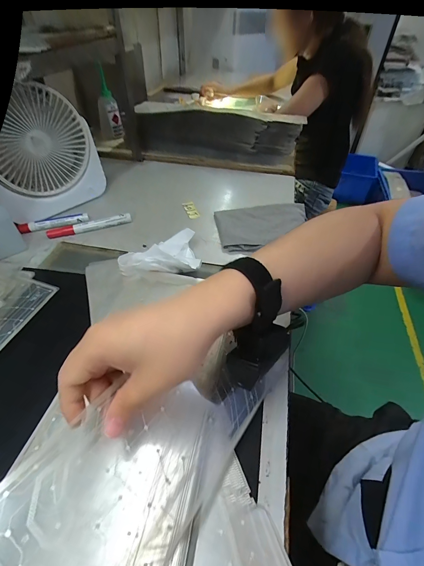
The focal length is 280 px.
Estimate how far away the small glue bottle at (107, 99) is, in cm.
76.1
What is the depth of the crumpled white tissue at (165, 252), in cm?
41.2
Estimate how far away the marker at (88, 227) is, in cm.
48.8
